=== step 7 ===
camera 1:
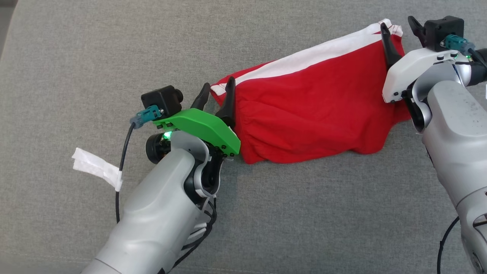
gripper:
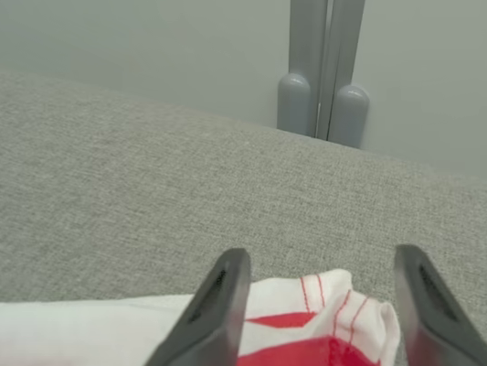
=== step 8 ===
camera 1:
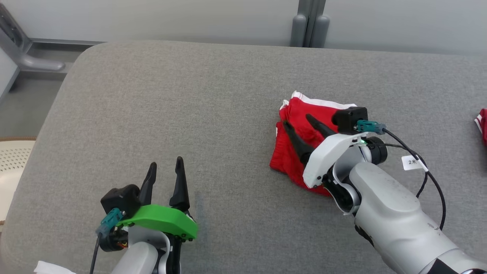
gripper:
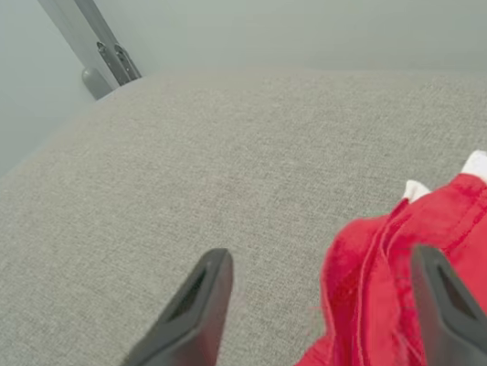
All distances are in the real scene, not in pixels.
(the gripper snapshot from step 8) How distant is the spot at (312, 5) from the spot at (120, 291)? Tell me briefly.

Roughly 23.2 inches in a straight line.

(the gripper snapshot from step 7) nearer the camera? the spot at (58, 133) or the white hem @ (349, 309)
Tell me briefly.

Closer: the white hem @ (349, 309)

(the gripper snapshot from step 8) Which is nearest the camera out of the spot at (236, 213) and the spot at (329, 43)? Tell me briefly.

Should be the spot at (236, 213).

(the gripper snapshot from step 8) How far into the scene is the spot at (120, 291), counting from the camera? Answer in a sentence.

It's 10.8 inches away.

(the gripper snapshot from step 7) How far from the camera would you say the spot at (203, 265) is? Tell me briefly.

About 6.8 inches from the camera.

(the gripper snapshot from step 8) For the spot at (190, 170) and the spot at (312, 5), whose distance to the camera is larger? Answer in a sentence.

The spot at (312, 5) is the farther one.

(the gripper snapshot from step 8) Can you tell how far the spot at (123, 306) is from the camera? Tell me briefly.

Close to 10.4 inches.

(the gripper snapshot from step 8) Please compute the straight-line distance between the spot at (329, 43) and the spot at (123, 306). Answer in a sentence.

It's about 23.8 inches.

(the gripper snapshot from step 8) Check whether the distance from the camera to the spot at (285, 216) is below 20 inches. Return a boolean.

true

